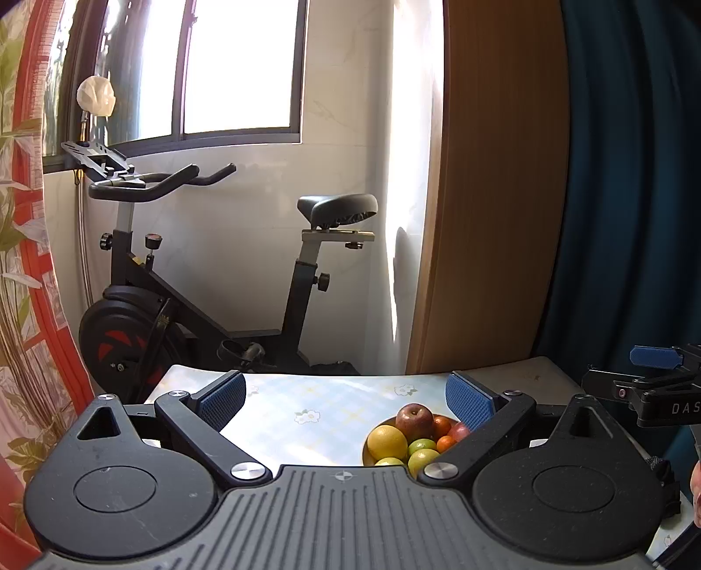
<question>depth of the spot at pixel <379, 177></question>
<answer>1086 mm</answer>
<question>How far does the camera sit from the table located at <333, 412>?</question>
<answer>556 mm</answer>
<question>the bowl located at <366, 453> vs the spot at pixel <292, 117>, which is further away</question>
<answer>the spot at pixel <292, 117></answer>
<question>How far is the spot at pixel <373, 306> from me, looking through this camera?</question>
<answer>1249 mm</answer>
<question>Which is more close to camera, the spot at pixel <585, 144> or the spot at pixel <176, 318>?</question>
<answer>the spot at pixel <585, 144></answer>
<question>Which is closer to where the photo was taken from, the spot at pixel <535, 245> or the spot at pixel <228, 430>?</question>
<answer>the spot at pixel <228, 430></answer>
